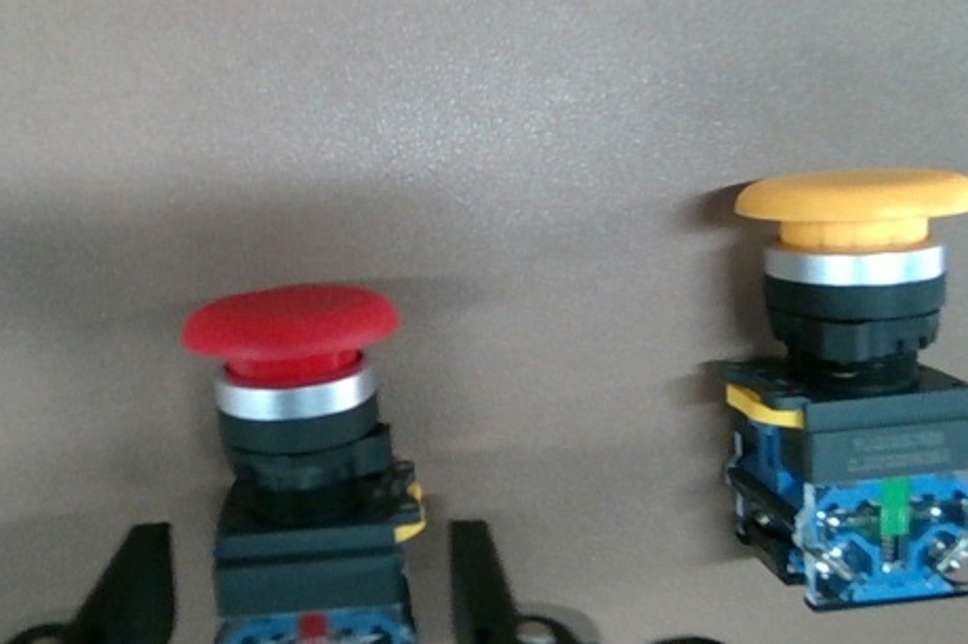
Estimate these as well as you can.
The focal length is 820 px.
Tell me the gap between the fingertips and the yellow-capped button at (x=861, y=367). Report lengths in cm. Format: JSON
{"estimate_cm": 11.0}
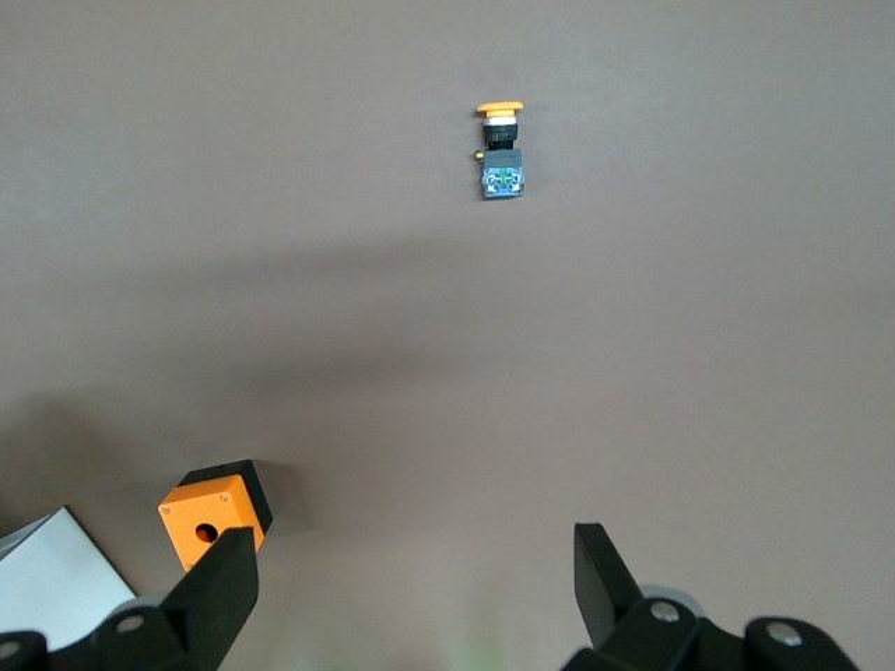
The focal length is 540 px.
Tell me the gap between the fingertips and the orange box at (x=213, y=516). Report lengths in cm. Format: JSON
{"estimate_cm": 42.1}
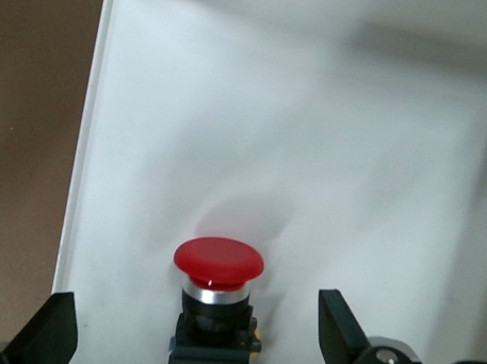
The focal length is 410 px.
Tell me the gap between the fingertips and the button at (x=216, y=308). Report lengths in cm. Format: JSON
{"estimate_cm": 1.0}
